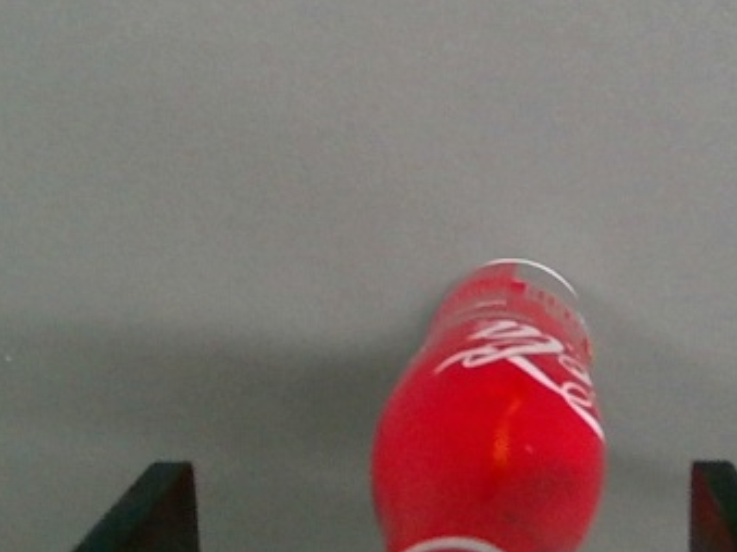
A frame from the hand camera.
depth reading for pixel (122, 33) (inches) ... 11.6
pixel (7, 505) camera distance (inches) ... 13.4
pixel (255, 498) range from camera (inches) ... 12.7
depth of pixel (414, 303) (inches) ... 11.7
